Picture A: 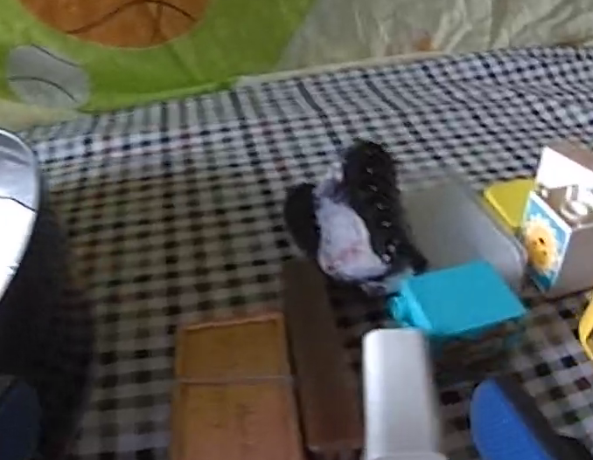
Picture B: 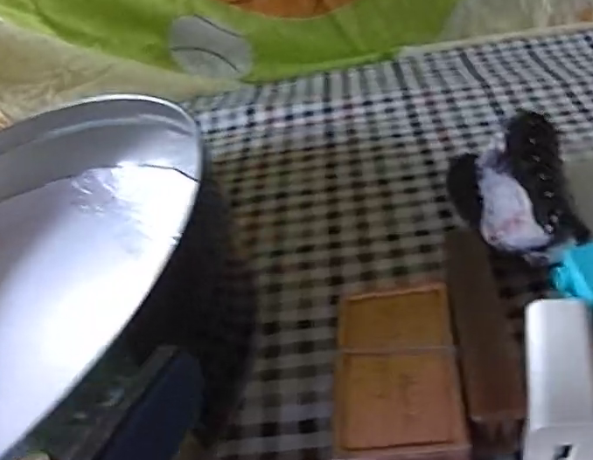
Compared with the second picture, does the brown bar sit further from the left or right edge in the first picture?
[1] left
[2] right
[2] right
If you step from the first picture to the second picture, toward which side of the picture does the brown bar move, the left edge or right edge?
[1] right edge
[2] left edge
[1] right edge
